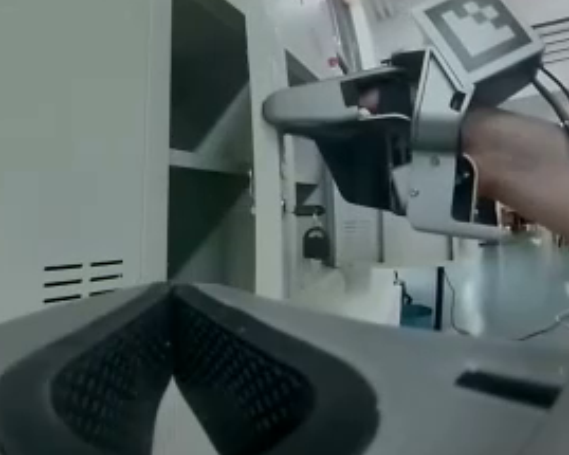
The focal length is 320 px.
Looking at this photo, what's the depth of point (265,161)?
Roughly 0.263 meters from the viewpoint.

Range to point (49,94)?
Somewhere near 0.163 meters.

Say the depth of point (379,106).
About 0.214 meters from the camera.

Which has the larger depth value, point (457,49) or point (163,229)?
Point (163,229) is the farther one.

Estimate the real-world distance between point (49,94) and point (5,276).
Just about 0.128 meters.

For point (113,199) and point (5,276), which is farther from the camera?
Point (113,199) is further.

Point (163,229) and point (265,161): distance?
I get 0.109 meters.

